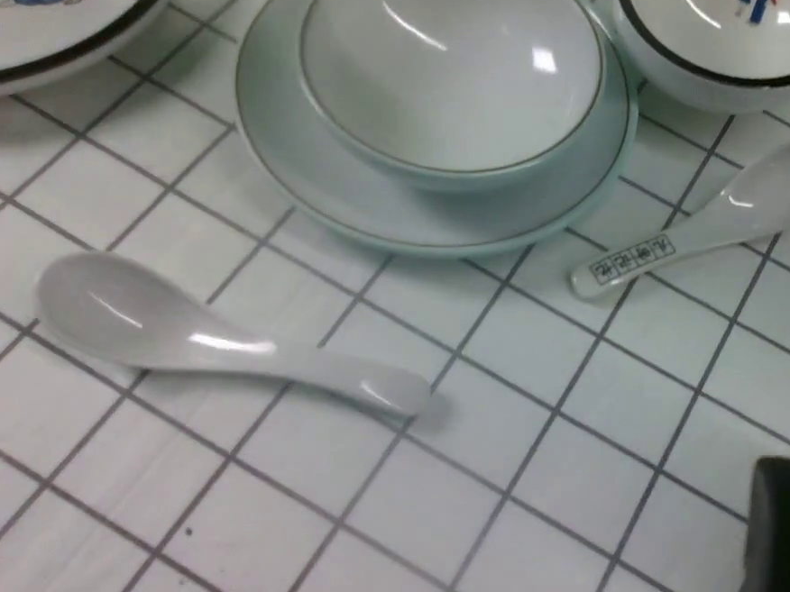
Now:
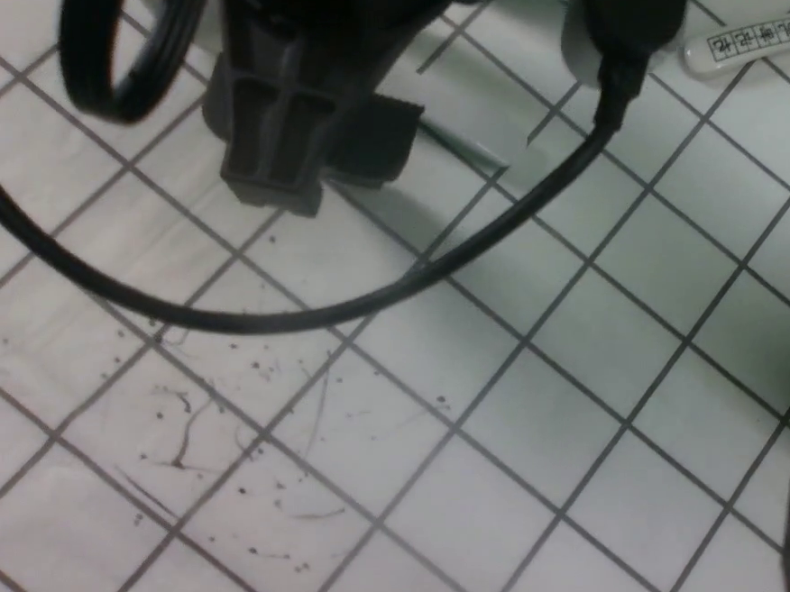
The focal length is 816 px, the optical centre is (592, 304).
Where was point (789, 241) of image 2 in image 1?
[700, 437]
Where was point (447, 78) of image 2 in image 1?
[349, 344]
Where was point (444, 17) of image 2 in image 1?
[343, 288]
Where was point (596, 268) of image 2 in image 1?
[514, 499]
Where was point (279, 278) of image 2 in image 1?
[197, 571]
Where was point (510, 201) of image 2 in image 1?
[422, 448]
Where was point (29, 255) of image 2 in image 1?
out of view
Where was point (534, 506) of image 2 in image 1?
out of view
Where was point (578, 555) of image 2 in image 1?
out of view
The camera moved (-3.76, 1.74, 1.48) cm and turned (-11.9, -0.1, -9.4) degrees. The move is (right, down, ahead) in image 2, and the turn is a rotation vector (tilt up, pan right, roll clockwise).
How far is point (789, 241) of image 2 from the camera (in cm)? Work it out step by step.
In image 1: (700, 437)
Lens distortion: small
With the camera's turn undone = (700, 437) rotated by (11.9, 0.1, 9.4) degrees = (691, 283)
Parallax in x = 691 - 789 = -98 px
Pixels from centre = 691 - 592 = 99 px
Depth = (focal length * move right - pixels from centre * move ahead) / parallax = (816 * (-3.76) - 99 * 1.48) / (-98) = (-3068.16 - 146.52) / (-98) = -3214.68 / (-98) = 32.8 cm
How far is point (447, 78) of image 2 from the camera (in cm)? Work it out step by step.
In image 1: (349, 344)
Lens distortion: small
With the camera's turn undone = (349, 344) rotated by (11.9, 0.1, 9.4) degrees = (357, 133)
Parallax in x = 357 - 447 = -90 px
Pixels from centre = 357 - 592 = -235 px
Depth = (focal length * move right - pixels from centre * move ahead) / parallax = (816 * (-3.76) - (-235) * 1.48) / (-90) = (-3068.16 - (-347.8)) / (-90) = -2720.36 / (-90) = 30.2 cm
